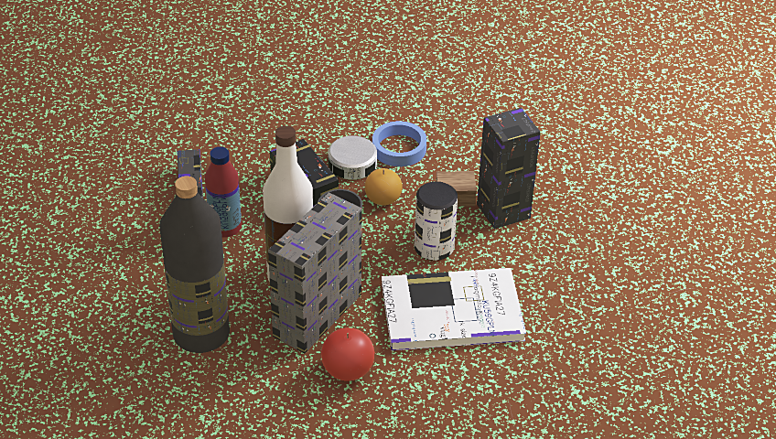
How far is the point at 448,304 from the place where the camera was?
7.614 ft

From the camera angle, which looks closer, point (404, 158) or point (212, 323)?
point (212, 323)

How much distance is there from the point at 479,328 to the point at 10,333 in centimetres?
72.5

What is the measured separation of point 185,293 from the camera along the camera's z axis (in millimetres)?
2172

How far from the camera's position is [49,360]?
7.367 feet

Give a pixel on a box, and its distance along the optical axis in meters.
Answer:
(316, 272), 2.181 meters

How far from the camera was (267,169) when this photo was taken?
2.571 meters

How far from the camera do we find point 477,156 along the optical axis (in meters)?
2.606

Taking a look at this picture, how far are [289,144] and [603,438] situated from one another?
0.630 meters

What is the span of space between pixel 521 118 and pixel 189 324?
626mm

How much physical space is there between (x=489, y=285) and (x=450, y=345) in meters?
0.130

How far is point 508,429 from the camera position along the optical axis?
2165 millimetres

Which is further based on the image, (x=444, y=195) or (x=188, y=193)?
(x=444, y=195)

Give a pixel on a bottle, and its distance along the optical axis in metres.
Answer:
(223, 191), 2.377 metres

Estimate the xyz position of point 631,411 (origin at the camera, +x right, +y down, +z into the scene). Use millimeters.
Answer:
(362, 285, 2194)

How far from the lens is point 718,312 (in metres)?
2.343

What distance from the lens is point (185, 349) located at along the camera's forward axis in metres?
2.265

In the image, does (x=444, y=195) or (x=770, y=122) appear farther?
(x=770, y=122)

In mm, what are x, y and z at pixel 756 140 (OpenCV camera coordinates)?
(661, -142, 2652)
